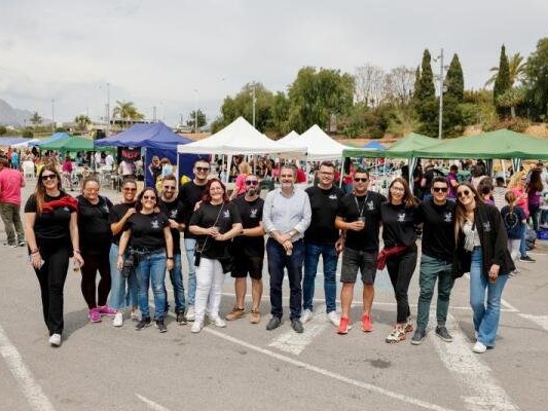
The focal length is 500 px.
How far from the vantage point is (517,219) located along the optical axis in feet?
27.8

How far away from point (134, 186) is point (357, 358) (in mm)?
2950

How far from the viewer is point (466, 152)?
1302cm

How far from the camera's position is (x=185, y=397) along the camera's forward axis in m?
3.91

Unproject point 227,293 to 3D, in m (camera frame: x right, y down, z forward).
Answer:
(-0.66, 1.25, 7.06)

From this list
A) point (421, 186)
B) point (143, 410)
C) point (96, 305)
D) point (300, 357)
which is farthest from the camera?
point (421, 186)

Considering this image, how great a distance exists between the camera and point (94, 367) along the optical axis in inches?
175

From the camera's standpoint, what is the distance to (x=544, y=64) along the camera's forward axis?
4559cm

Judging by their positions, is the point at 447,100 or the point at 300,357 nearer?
the point at 300,357

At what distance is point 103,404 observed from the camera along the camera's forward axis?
148 inches

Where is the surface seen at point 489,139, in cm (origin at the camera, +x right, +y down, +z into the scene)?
(570, -175, 1331)

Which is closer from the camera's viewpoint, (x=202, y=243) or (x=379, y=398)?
(x=379, y=398)

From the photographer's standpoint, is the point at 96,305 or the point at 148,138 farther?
the point at 148,138

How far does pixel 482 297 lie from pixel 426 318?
23.6 inches

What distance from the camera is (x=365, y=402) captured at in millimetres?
3903

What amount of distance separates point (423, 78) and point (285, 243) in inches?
2198

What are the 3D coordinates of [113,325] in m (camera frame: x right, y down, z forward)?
(-1.80, 1.34, 5.54)

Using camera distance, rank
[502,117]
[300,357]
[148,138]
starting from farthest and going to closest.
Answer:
[502,117] → [148,138] → [300,357]

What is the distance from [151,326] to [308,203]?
2.23m

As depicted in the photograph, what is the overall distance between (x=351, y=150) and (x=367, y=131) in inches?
1794

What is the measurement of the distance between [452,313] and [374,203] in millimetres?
2052

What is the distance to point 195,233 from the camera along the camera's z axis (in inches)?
212

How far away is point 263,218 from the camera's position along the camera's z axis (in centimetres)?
549
